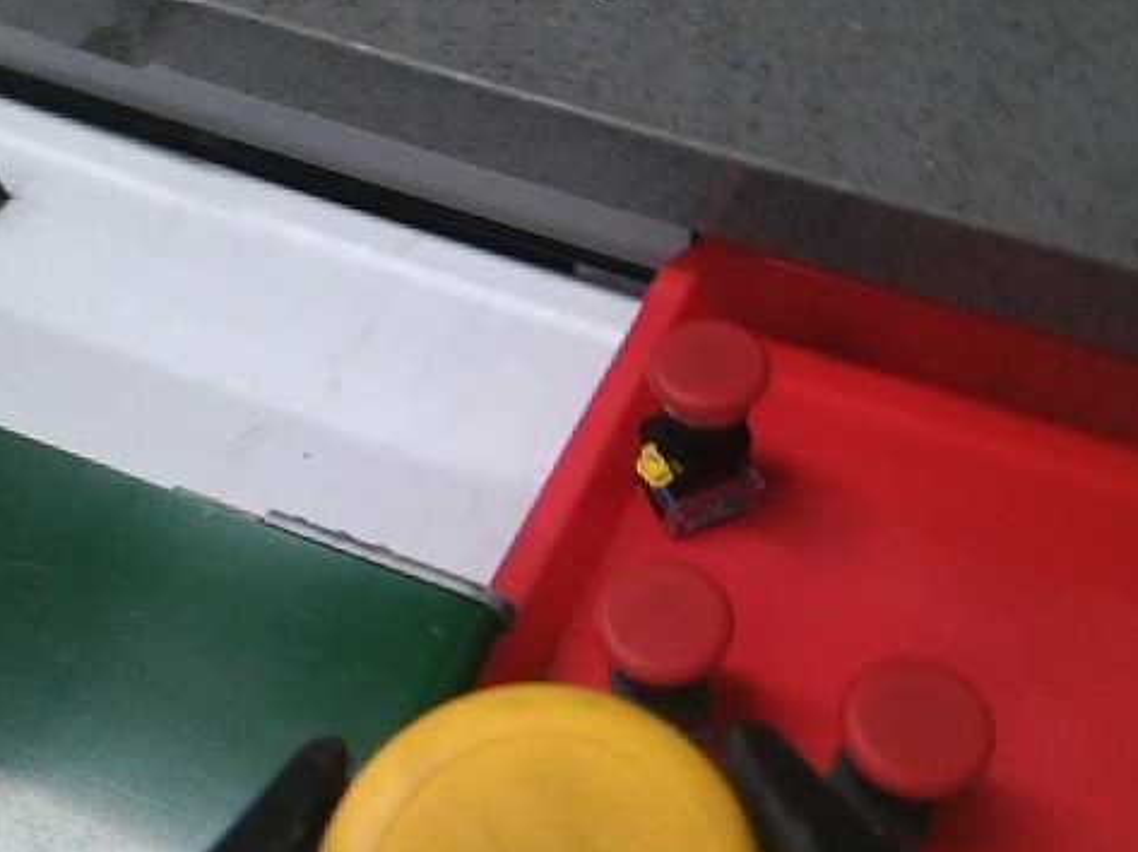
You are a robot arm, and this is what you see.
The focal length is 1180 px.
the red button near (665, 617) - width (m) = 0.035
